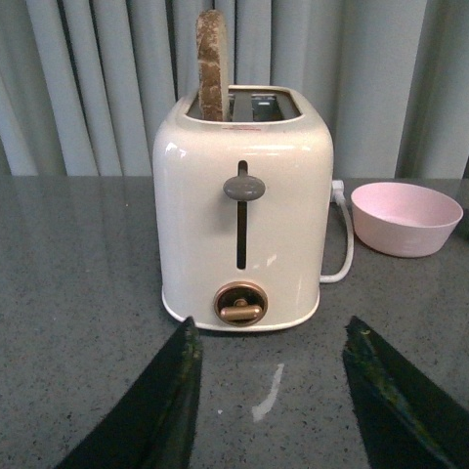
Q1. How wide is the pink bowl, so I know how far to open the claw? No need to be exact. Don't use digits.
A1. One hundred seven millimetres.

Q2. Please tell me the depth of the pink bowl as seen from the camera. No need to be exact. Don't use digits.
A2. Three hundred eighty-nine millimetres.

